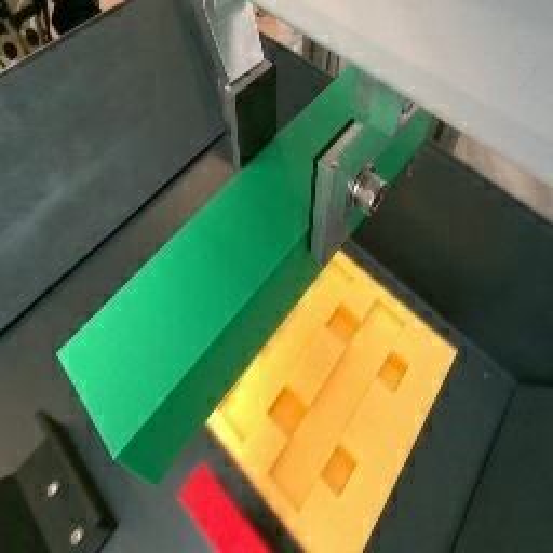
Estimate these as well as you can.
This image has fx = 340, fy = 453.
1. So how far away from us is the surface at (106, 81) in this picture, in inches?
About 20.2 in
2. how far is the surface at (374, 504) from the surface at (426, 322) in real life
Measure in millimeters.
About 212 mm
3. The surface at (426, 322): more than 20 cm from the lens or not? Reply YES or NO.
YES
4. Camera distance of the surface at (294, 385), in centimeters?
About 36.6 cm
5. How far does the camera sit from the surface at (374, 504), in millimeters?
About 316 mm
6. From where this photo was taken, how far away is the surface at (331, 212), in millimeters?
About 125 mm
